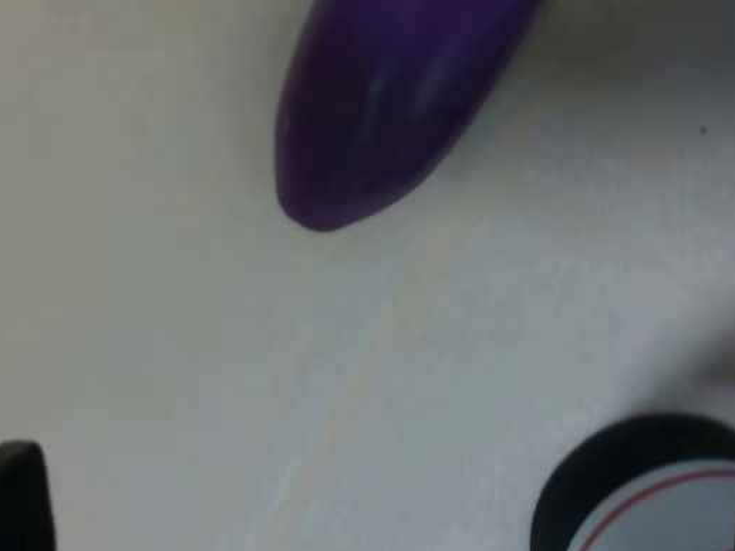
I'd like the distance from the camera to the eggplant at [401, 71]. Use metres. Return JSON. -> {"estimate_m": 0.217}
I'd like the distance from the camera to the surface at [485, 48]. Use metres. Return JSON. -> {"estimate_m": 0.221}
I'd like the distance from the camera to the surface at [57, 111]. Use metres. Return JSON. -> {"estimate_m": 0.237}
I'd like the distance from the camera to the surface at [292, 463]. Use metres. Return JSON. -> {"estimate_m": 0.261}
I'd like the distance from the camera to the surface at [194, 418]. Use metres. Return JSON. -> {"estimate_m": 0.256}
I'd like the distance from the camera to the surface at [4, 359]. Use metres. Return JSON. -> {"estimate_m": 0.248}
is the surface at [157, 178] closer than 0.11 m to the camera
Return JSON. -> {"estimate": false}
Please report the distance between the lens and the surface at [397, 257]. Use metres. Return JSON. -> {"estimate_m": 0.251}
